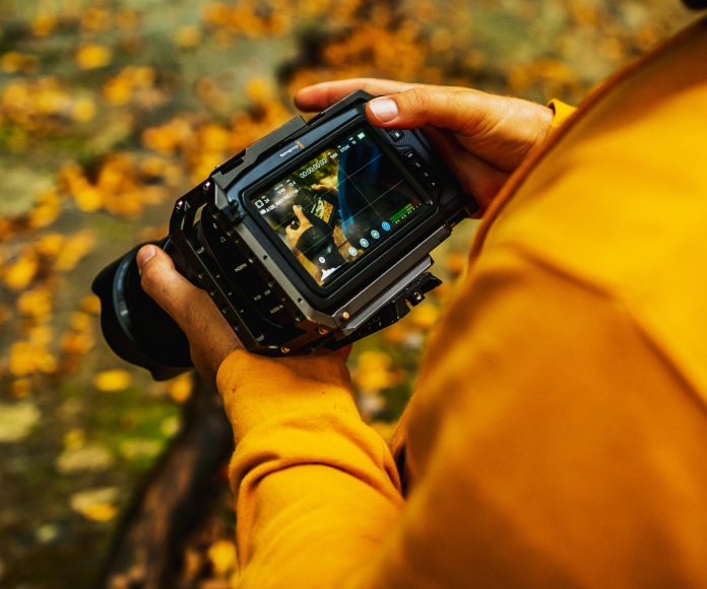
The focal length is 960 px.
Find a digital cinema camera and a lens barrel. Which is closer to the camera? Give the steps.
Digital cinema camera: at (297, 241), depth: about 54.3 cm
Lens barrel: at (139, 321), depth: about 62.8 cm
Comparison: 54.3 < 62.8
Closer to the camera: digital cinema camera
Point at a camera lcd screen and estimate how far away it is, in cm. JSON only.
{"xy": [338, 205], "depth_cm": 56.0}
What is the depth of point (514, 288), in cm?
36.7
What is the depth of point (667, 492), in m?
0.358
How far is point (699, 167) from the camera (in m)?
0.355
